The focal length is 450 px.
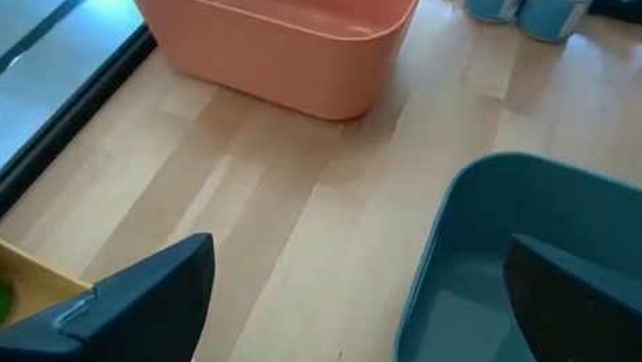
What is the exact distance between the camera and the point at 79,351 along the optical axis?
0.06 metres

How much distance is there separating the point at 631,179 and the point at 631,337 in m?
0.43

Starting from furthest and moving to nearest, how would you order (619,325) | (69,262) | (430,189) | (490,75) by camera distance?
(490,75) → (430,189) → (69,262) → (619,325)

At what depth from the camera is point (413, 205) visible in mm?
401

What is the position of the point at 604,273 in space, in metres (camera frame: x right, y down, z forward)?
(0.052, 0.017, 0.084)

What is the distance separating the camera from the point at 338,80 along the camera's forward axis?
387 millimetres

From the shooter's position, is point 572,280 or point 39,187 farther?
point 39,187

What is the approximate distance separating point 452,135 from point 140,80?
1.087 ft

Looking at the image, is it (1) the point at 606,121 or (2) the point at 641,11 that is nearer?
(1) the point at 606,121

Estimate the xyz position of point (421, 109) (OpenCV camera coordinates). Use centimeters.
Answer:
(10.2, -7.3, 45.9)

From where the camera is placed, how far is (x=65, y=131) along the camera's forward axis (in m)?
0.42

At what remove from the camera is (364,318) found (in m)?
0.35

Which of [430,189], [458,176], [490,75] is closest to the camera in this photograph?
[458,176]

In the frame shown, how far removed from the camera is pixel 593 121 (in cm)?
45.7

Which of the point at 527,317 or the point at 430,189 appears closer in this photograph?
the point at 527,317

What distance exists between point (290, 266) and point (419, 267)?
14.2 cm

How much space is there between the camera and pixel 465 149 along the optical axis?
0.43 m

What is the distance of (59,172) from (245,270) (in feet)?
0.67

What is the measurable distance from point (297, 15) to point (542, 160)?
0.35 m

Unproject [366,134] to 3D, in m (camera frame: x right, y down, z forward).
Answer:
(0.044, -0.046, 0.440)

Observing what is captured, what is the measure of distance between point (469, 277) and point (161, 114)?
0.33 meters

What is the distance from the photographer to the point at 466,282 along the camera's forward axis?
355 mm

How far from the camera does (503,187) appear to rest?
0.30 meters
